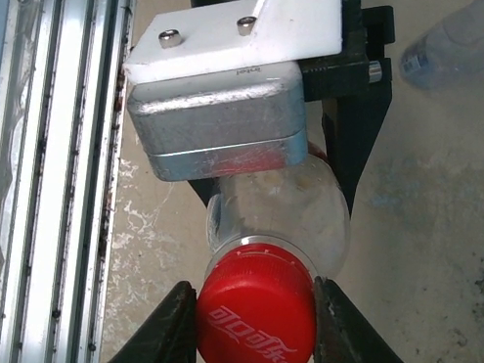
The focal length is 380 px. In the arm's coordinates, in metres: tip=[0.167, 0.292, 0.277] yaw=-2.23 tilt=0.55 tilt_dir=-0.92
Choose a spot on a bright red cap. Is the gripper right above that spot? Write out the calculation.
Bright red cap: at (254, 329)
Going straight down, the gripper lands at: (253, 295)
Gap right in the picture ≈ -0.002 m
Gap up in the picture ≈ -0.006 m
Picture right, in the arm's axes = (cos(yaw), sin(yaw)) = (cos(-2.23), sin(-2.23)) = (-0.612, -0.790)
Picture up, in the arm's axes = (-sin(yaw), cos(yaw)) = (0.790, -0.612)
Move = gap right · picture right + gap up · picture up = -0.002 · (-0.612, -0.790) + (-0.006) · (0.790, -0.612) = (-0.004, 0.005) m
New position = tip + move = (0.167, 0.292) + (-0.004, 0.005) = (0.163, 0.297) m
Distance to move = √((-0.004)² + 0.005²) = 0.006 m
Lined up (within 0.02 m)? 0.006 < 0.02, so yes
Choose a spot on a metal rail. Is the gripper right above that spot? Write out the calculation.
Metal rail: at (42, 128)
Going straight down, the gripper lands at: (253, 295)
Gap right in the picture ≈ -0.154 m
Gap up in the picture ≈ 0.079 m
Picture right, in the arm's axes = (cos(yaw), sin(yaw)) = (cos(-2.23), sin(-2.23)) = (-0.612, -0.790)
Picture up, in the arm's axes = (-sin(yaw), cos(yaw)) = (0.790, -0.612)
Move = gap right · picture right + gap up · picture up = -0.154 · (-0.612, -0.790) + 0.079 · (0.790, -0.612) = (0.157, 0.073) m
New position = tip + move = (0.167, 0.292) + (0.157, 0.073) = (0.324, 0.365) m
Distance to move = √(0.157² + 0.073²) = 0.173 m
Lined up (within 0.02 m)? 0.173 ≥ 0.02, so no
